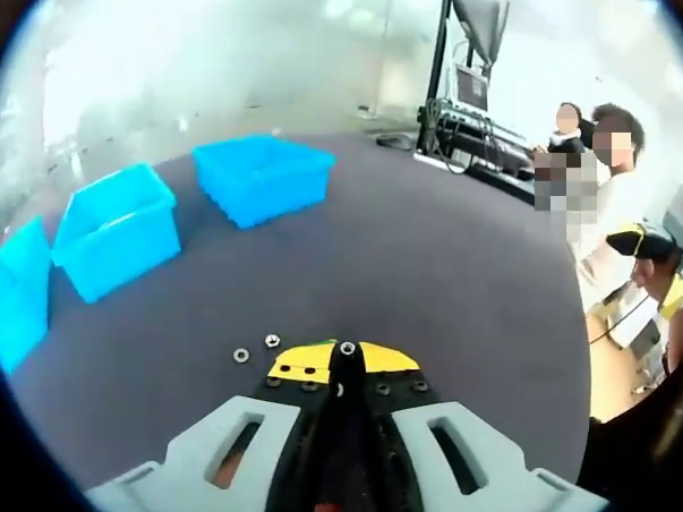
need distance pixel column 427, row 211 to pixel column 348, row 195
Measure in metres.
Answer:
Best guess: 0.101 m.
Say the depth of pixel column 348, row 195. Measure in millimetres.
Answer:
290 mm from the camera.
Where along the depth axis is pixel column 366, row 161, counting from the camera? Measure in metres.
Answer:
About 0.419 m from the camera.
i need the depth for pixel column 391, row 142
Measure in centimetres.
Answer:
About 55.2 cm from the camera.
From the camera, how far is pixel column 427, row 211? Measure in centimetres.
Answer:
28.3 cm.
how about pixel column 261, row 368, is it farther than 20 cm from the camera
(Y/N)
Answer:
N
